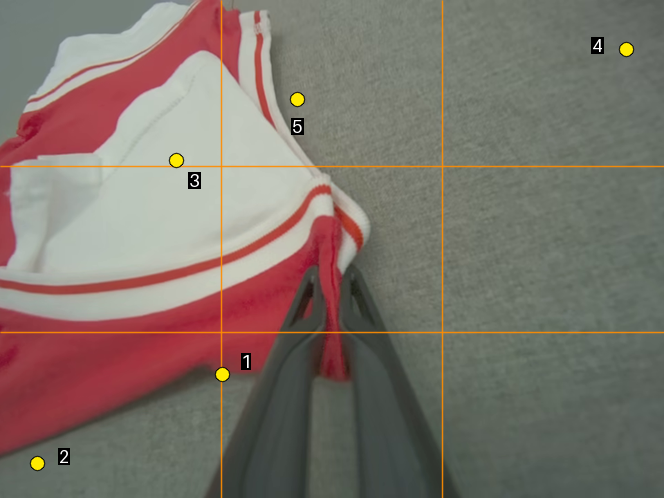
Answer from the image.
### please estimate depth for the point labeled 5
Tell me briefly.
The depth at the point labeled 5 is 15.0 cm.

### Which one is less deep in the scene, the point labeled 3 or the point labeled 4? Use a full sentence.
Depth-wise, of the point labeled 3 and the point labeled 4, the nearer is the point labeled 4.

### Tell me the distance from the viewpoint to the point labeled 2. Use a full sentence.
Seen from the camera, the point labeled 2 lies at a depth of 12.6 cm.

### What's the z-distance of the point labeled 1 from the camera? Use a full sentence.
From the lens, the point labeled 1 is about 11.2 cm away.

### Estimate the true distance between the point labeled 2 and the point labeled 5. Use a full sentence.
The vector from the point labeled 2 to the point labeled 5 has a length of 18.4 cm.

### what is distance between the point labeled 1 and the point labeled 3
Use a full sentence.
A straight line from the point labeled 1 to the point labeled 3 would be 9.4 cm long.

